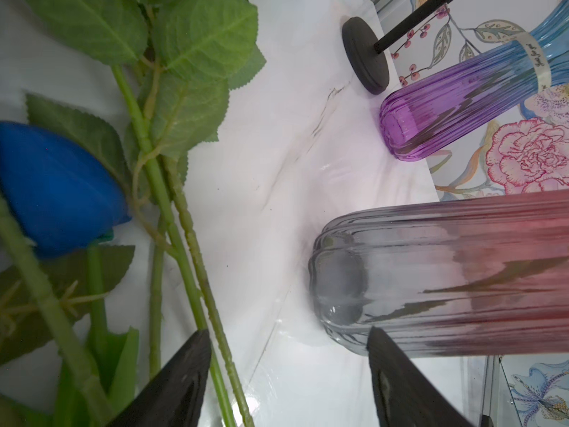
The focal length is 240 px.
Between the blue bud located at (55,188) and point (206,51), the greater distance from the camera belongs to point (206,51).
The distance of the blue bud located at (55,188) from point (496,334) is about 20cm.
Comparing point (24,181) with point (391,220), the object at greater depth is point (391,220).
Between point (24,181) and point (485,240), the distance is 19cm.
